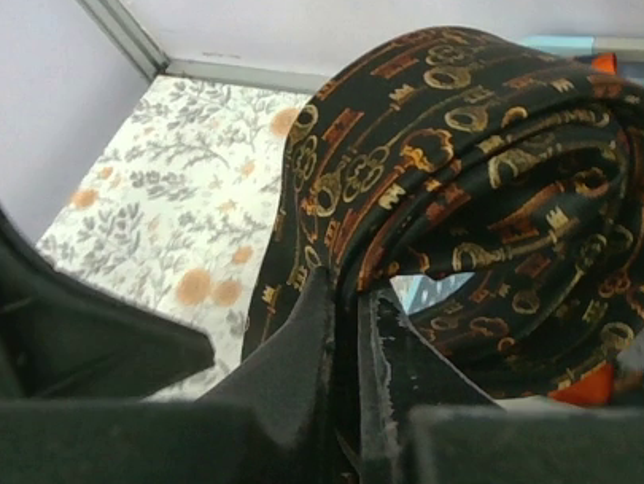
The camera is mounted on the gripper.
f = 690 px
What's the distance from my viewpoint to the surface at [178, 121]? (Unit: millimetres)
~813 millimetres
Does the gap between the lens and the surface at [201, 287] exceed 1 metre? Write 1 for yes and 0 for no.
0
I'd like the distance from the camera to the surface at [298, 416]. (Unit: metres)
~0.074 metres
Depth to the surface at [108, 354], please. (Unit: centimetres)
~30.2 centimetres
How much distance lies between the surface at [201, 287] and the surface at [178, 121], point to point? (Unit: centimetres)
~24.3 centimetres
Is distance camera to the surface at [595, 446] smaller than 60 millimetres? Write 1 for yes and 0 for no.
1
